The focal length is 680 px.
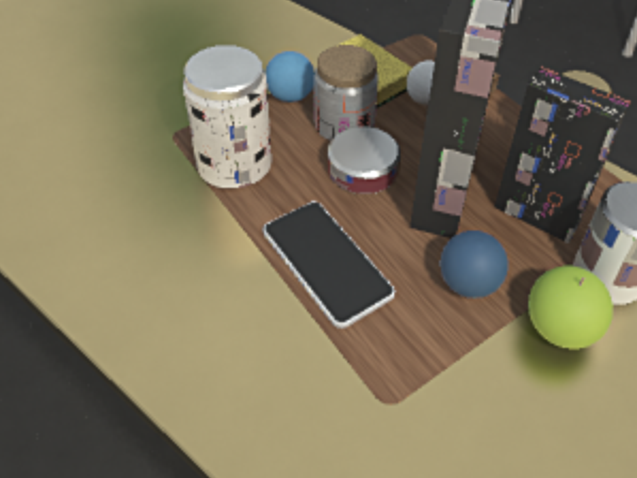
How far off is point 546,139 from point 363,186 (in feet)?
0.691

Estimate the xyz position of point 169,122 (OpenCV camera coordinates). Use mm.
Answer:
(-186, -147, 858)

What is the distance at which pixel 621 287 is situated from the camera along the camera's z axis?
2.159 ft

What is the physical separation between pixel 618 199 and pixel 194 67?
0.442 metres

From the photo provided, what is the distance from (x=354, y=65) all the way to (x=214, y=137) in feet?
0.608

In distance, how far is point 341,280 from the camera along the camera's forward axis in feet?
2.282

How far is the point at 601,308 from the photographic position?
60.9 centimetres

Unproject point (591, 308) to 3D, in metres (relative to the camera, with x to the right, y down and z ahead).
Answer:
(0.245, 0.062, 0.606)

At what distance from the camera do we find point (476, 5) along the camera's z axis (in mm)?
571

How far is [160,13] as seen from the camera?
1013 mm

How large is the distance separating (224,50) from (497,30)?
0.998ft

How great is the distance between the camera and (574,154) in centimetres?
65.0

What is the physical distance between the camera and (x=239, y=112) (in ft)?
2.280

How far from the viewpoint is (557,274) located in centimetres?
62.9
